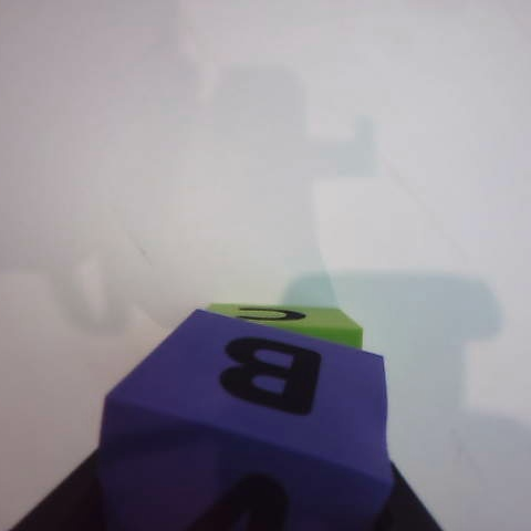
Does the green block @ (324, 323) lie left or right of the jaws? right
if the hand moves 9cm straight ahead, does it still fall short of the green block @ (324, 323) Nope.
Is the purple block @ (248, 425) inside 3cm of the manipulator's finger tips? Yep.
